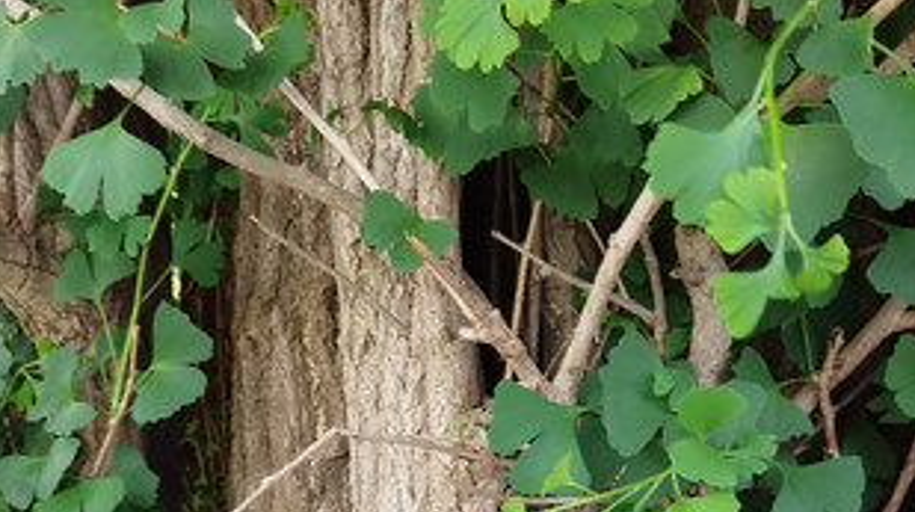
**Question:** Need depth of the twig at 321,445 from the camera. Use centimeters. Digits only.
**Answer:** 87.8

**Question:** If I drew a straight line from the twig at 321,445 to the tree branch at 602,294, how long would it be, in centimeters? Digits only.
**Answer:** 16.7

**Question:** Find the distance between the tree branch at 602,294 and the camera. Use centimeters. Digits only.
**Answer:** 86.2

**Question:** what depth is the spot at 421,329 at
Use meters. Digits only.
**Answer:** 0.974

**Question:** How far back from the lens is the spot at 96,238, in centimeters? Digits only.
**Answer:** 96.6

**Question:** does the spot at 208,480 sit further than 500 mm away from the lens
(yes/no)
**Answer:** Yes

